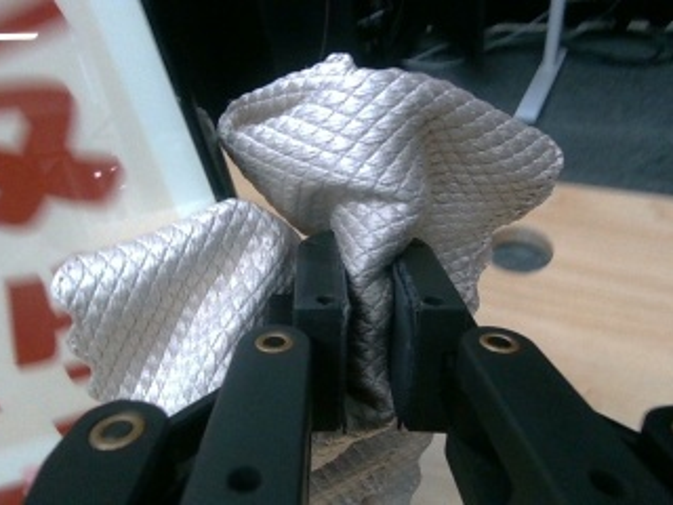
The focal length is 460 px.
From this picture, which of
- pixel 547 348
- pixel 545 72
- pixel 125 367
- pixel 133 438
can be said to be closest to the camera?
pixel 133 438

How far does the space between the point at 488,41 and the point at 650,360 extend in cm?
180.1

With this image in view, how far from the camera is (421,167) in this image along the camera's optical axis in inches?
3.63

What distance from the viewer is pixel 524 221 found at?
37.6cm

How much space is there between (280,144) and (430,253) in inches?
1.49

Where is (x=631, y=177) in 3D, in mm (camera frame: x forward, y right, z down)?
(1201, 755, -191)

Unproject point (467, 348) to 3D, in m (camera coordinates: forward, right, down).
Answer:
(0.070, 0.020, 0.014)

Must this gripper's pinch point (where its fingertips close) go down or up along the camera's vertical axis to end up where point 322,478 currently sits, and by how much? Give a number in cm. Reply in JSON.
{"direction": "down", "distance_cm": 4.4}

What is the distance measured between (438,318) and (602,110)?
161.7 centimetres

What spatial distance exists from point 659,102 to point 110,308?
1.705 meters

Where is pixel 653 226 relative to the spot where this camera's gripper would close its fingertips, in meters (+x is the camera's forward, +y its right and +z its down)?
(0.236, 0.231, -0.026)

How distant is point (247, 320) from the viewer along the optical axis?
93mm

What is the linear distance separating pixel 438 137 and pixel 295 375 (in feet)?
0.188

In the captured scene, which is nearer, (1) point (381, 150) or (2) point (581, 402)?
(2) point (581, 402)

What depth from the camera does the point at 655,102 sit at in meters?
1.397

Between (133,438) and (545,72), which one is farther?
(545,72)

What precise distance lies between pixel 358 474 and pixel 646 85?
175.5 centimetres

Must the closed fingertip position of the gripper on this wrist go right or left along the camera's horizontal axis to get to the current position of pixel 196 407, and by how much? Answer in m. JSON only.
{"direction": "left", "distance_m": 0.024}

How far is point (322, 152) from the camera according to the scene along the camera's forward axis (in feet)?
0.293

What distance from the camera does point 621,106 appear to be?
1.414 meters

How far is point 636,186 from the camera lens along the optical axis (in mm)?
1179

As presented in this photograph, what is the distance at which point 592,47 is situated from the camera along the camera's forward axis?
5.499 ft

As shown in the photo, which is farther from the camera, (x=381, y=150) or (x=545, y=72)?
(x=545, y=72)

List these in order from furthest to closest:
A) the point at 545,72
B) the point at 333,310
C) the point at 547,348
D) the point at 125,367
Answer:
1. the point at 545,72
2. the point at 547,348
3. the point at 125,367
4. the point at 333,310

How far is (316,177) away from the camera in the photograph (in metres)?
0.091

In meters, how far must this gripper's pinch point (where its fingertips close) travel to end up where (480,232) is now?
0.035

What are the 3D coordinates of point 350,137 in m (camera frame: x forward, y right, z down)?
(0.088, 0.003, -0.022)
